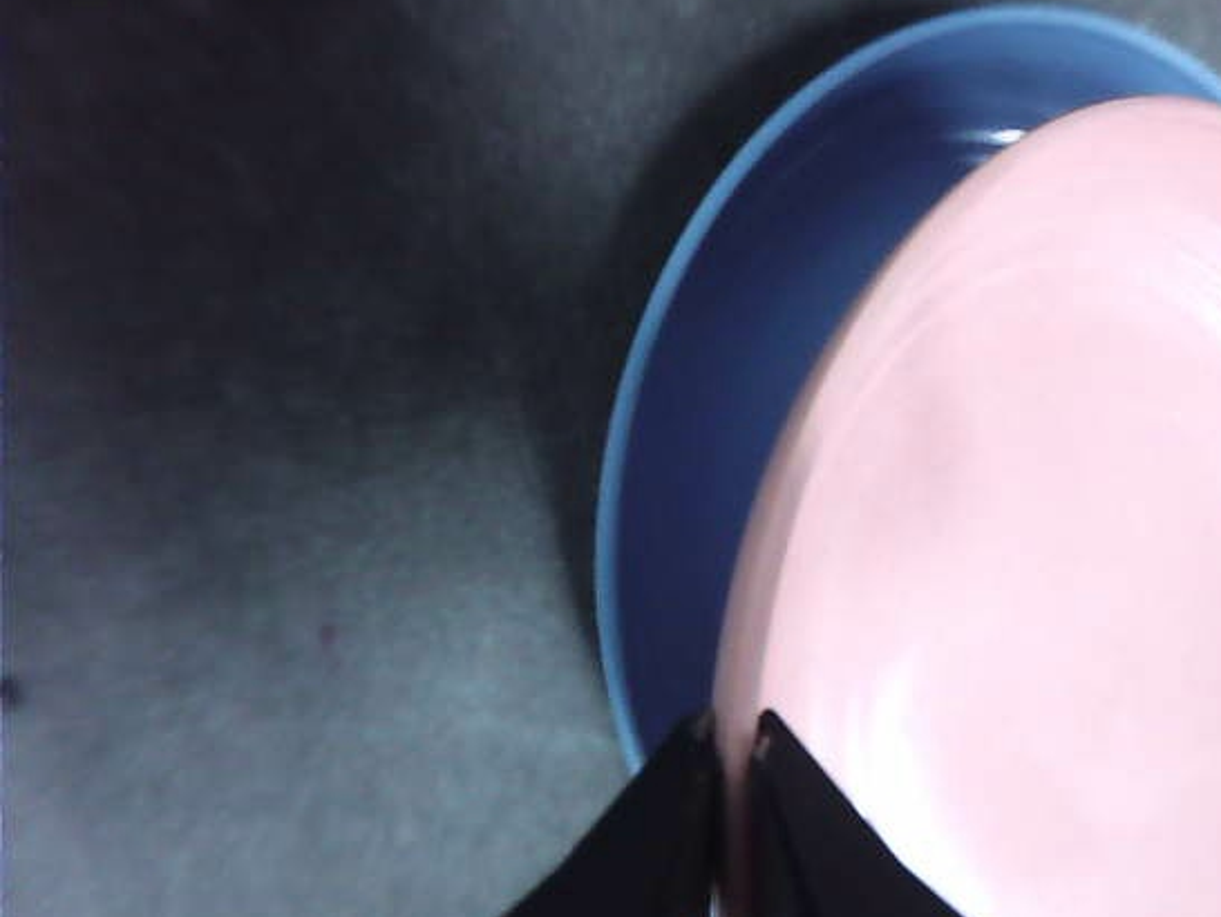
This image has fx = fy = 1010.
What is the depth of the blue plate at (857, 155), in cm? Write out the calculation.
Real size ≈ 15.6 cm
Edge pixels: (596, 563), (1104, 15)
Size in the image = sqrt((1104 - 596)^2 + (563 - 15)^2) = 747 px
Distance from the camera = focal length * real size / size in the image = 1010 * 15.6 / 747 = 21.1 cm
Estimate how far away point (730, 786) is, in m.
0.109
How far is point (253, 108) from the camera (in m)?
0.157
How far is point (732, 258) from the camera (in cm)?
19.8
